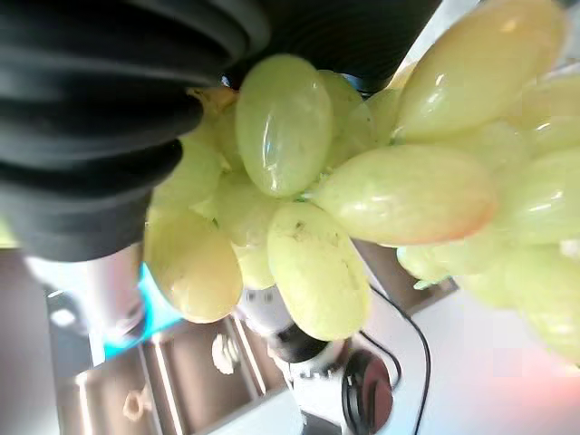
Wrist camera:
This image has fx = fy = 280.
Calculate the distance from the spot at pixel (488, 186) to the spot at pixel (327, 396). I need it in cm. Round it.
approx 21cm

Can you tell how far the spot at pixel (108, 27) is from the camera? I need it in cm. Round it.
The camera is 4cm from the spot at pixel (108, 27).

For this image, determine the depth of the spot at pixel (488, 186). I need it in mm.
Close to 63mm.

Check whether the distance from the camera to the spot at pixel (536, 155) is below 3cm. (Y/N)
N.

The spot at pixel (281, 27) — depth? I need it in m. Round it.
Approximately 0.08m.

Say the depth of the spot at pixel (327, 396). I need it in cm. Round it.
Depth: 22cm.

